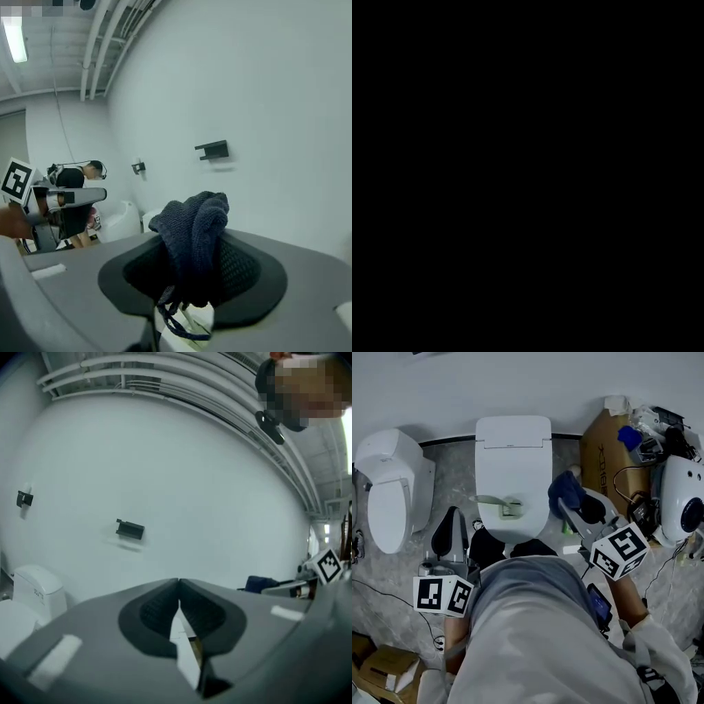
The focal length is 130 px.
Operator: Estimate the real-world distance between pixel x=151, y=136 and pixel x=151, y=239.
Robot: I get 128.7cm.
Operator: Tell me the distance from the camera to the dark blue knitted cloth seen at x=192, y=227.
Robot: It's roughly 9.2cm from the lens.
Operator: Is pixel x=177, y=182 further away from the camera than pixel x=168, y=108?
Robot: Yes.
